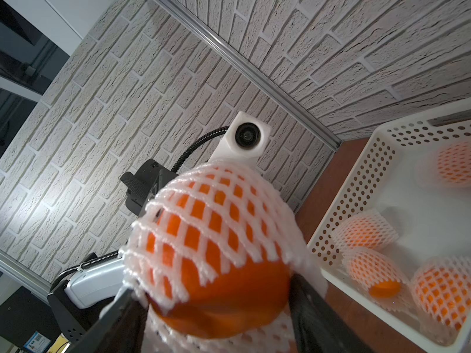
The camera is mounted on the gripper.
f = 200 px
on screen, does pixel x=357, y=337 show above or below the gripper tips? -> below
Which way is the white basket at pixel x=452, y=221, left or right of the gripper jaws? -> right
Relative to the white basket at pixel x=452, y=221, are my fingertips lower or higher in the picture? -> lower
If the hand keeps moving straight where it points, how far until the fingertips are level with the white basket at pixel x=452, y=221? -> 17.8 cm
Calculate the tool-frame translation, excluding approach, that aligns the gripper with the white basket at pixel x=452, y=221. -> 34.9 cm right, 10.6 cm down
